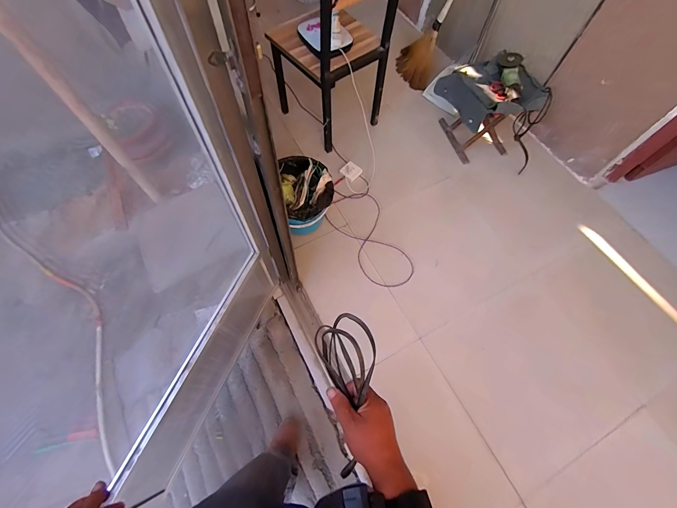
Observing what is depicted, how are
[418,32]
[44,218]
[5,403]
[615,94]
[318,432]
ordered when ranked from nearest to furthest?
[318,432] < [615,94] < [5,403] < [44,218] < [418,32]

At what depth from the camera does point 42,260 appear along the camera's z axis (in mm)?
1681

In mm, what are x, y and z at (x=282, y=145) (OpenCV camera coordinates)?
(-321, -622, 1741)

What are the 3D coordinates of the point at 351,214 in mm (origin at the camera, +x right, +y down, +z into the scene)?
(61, -187, 1456)

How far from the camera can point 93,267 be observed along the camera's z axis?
1655 millimetres

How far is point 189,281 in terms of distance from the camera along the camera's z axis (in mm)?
1530

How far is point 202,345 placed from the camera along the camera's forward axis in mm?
861

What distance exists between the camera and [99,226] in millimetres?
1688

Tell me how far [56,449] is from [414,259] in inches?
72.44

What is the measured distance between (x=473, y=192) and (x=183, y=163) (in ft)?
5.189

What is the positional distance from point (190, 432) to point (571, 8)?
2183 mm

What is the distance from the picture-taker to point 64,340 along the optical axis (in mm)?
1570

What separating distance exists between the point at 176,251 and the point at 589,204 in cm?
211.3

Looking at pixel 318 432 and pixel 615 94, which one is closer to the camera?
pixel 318 432

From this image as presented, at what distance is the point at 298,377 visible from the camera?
3.987ft

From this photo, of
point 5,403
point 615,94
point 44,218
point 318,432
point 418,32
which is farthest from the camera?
point 418,32

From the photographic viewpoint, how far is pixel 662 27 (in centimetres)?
106.5

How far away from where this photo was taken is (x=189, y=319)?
145.0 centimetres

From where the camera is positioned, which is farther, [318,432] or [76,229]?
[76,229]

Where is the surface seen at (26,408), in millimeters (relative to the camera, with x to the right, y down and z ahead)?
(-1493, 737, 1458)

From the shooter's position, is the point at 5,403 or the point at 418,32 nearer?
the point at 5,403

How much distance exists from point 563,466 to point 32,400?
2522mm

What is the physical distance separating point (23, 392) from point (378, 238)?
1.860 m
